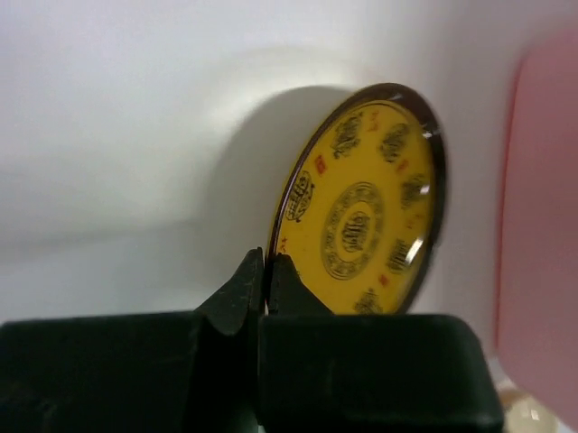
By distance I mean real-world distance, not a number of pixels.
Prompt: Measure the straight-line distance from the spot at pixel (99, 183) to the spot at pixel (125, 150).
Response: 1.8 centimetres.

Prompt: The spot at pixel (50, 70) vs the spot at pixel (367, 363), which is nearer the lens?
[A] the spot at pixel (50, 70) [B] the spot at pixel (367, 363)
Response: B

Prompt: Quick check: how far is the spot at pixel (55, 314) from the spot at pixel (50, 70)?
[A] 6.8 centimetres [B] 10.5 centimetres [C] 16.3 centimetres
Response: B

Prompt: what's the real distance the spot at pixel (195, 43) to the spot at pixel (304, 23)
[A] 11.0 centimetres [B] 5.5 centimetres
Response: B

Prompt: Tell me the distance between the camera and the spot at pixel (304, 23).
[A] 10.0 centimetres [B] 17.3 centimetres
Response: B

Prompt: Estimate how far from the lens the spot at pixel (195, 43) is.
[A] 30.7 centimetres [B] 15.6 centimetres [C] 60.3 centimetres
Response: B

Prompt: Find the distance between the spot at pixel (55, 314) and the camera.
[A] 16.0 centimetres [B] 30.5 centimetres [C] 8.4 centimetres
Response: A

